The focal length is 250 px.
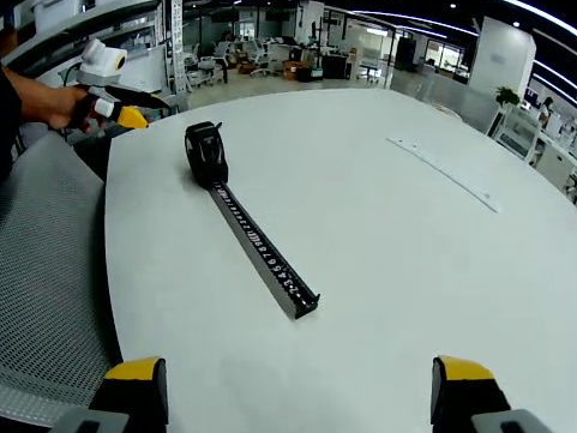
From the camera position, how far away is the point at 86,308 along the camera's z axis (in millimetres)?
206

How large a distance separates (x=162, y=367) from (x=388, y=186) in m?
0.385

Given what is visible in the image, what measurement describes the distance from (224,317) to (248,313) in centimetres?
2.3

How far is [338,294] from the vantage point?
0.237 metres

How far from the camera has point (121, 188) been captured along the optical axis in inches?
14.61

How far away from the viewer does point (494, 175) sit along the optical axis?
48.3 cm

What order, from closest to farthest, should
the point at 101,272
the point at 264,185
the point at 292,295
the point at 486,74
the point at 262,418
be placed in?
1. the point at 262,418
2. the point at 292,295
3. the point at 101,272
4. the point at 264,185
5. the point at 486,74

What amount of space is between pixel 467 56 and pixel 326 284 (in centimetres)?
669.3

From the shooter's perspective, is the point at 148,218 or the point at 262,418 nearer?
the point at 262,418

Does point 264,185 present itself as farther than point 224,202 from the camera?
Yes

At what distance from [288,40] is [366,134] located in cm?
562.0

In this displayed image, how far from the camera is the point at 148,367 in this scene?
9.0cm

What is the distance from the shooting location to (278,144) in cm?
48.0

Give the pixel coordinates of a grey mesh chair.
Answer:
[26,293]

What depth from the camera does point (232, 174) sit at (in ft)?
1.291

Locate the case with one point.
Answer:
[204,151]

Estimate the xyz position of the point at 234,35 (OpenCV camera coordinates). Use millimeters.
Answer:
(-1284, -4227, 4690)

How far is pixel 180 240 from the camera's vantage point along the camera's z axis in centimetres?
28.6

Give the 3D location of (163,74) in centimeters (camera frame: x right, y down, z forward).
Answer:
(-67.6, -78.2, 110.2)
